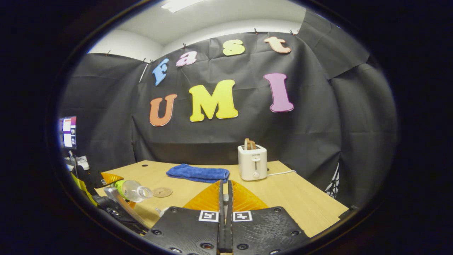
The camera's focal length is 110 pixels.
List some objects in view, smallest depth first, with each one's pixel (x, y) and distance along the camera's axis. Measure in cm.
1. round wooden coaster: [160, 192], 34.6 cm
2. white toaster: [252, 164], 47.6 cm
3. blue towel: [210, 175], 51.7 cm
4. yellow letter M: [222, 95], 77.6 cm
5. orange letter U: [155, 120], 88.3 cm

